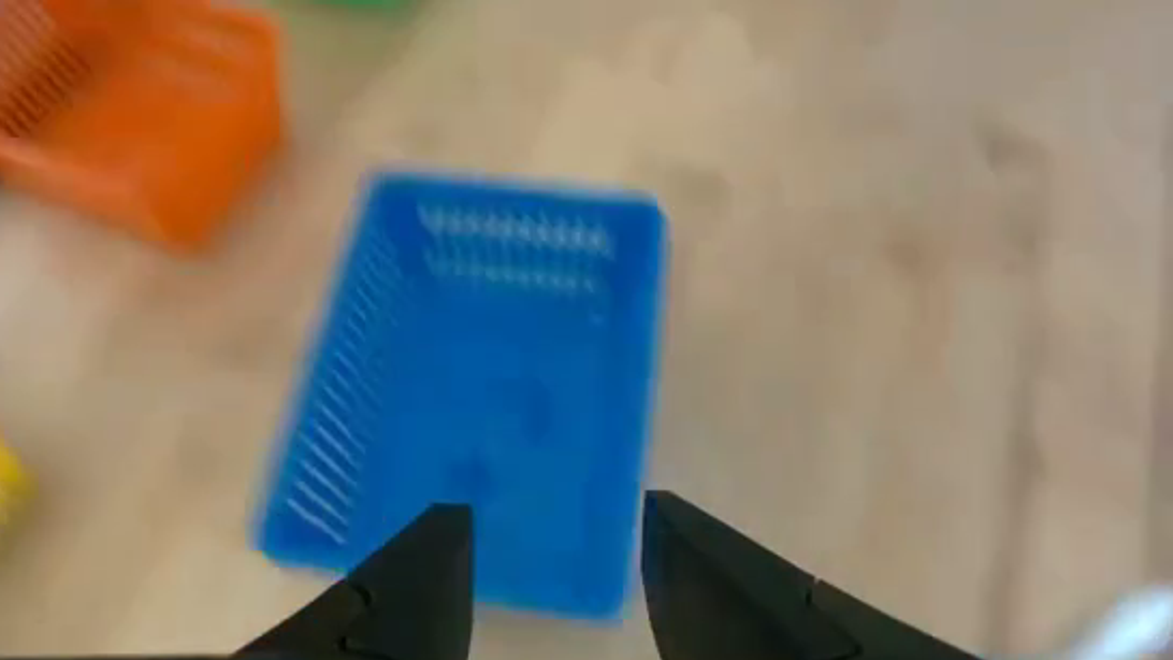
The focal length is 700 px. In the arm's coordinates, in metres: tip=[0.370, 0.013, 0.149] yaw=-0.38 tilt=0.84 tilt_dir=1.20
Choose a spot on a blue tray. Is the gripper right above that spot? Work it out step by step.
Blue tray: pixel (473, 405)
Where the gripper would land: (528, 652)
Offset right in the picture ≈ -0.019 m
Offset up in the picture ≈ 0.095 m
Picture right, in the arm's axes = (cos(yaw), sin(yaw)) = (cos(-0.38), sin(-0.38)) = (0.929, -0.371)
Picture up, in the arm's axes = (-sin(yaw), cos(yaw)) = (0.371, 0.929)
Move = offset right * picture right + offset up * picture up = -0.019 * (0.929, -0.371) + 0.095 * (0.371, 0.929) = (0.018, 0.095) m
New position = tip + move = (0.370, 0.013) + (0.018, 0.095) = (0.388, 0.108) m
Length of the move = sqrt(0.018^2 + 0.095^2) = 0.097 m
Lined up (within 0.02 m)? 0.097 >= 0.02, so no
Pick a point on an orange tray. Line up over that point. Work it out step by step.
Orange tray: pixel (102, 97)
Where the gripper would land: (528, 652)
Offset right in the picture ≈ -0.221 m
Offset up in the picture ≈ 0.278 m
Picture right, in the arm's axes = (cos(yaw), sin(yaw)) = (cos(-0.38), sin(-0.38)) = (0.929, -0.371)
Picture up, in the arm's axes = (-sin(yaw), cos(yaw)) = (0.371, 0.929)
Move = offset right * picture right + offset up * picture up = -0.221 * (0.929, -0.371) + 0.278 * (0.371, 0.929) = (-0.102, 0.340) m
New position = tip + move = (0.370, 0.013) + (-0.102, 0.340) = (0.268, 0.353) m
Length of the move = sqrt((-0.102)^2 + 0.340^2) = 0.355 m
Lined up already (within 0.02 m)? 0.355 >= 0.02, so no
